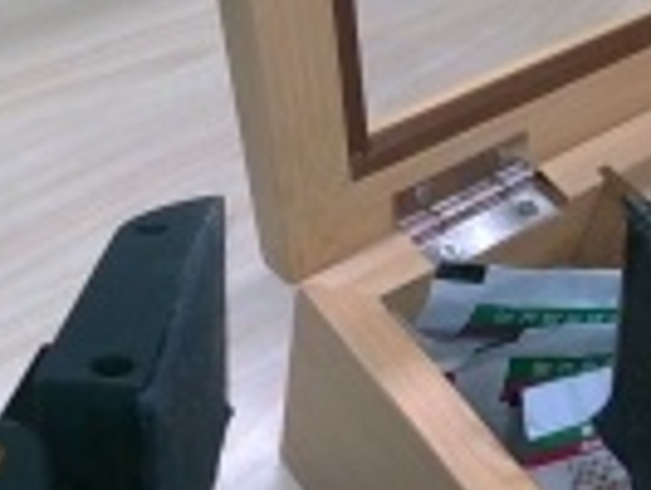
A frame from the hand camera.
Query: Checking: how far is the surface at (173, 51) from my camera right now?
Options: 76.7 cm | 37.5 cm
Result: 37.5 cm
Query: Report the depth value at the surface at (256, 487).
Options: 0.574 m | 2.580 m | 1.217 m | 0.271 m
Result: 0.271 m
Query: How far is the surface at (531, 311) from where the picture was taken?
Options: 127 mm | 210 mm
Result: 210 mm
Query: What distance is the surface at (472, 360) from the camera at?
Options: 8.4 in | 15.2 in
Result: 8.4 in
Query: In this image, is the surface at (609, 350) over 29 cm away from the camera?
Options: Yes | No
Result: No
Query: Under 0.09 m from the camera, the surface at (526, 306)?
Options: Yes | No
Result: No
